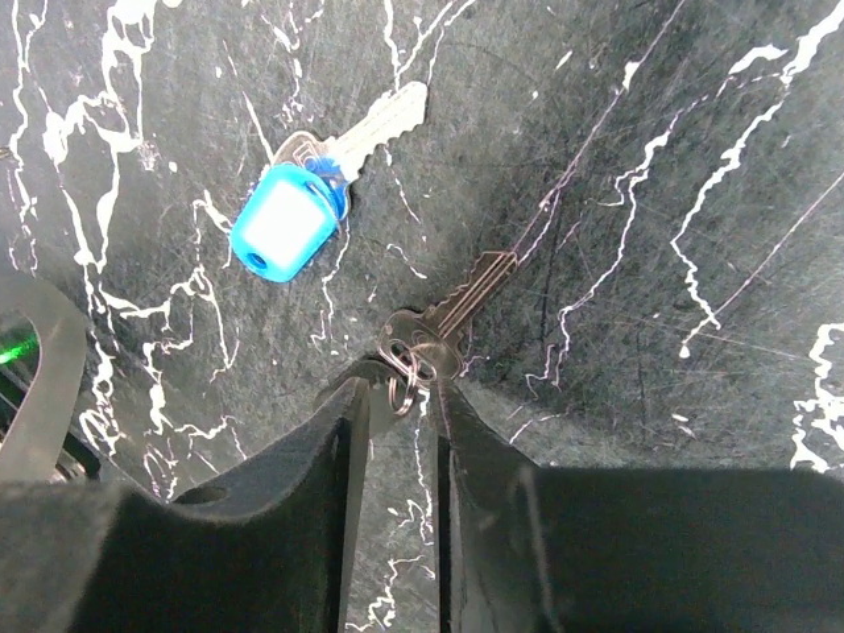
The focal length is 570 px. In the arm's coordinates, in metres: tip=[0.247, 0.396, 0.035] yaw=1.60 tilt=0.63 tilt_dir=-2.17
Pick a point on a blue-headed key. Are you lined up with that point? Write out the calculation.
Blue-headed key: at (298, 203)
Where the gripper would land if lowered straight down: (413, 372)
Gap right in the picture ~ -0.031 m
Gap up in the picture ~ 0.044 m
Picture right, in the arm's axes = (cos(yaw), sin(yaw)) = (cos(1.60), sin(1.60)) = (-0.029, 1.000)
Picture up, in the arm's axes = (-sin(yaw), cos(yaw)) = (-1.000, -0.029)
Move = gap right * picture right + gap up * picture up = -0.031 * (-0.029, 1.000) + 0.044 * (-1.000, -0.029) = (-0.043, -0.032) m
New position = tip + move = (0.247, 0.396) + (-0.043, -0.032) = (0.204, 0.364) m
Length of the move = sqrt((-0.043)**2 + (-0.032)**2) = 0.054 m
Lined up (within 0.02 m)? 0.054 >= 0.02, so no
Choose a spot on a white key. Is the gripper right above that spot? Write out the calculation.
White key: at (394, 115)
Where the gripper would land if lowered straight down: (413, 372)
Gap right in the picture ~ -0.006 m
Gap up in the picture ~ 0.066 m
Picture right, in the arm's axes = (cos(yaw), sin(yaw)) = (cos(1.60), sin(1.60)) = (-0.029, 1.000)
Picture up, in the arm's axes = (-sin(yaw), cos(yaw)) = (-1.000, -0.029)
Move = gap right * picture right + gap up * picture up = -0.006 * (-0.029, 1.000) + 0.066 * (-1.000, -0.029) = (-0.066, -0.008) m
New position = tip + move = (0.247, 0.396) + (-0.066, -0.008) = (0.181, 0.388) m
Length of the move = sqrt((-0.066)**2 + (-0.008)**2) = 0.066 m
Lined up (within 0.02 m)? 0.066 >= 0.02, so no
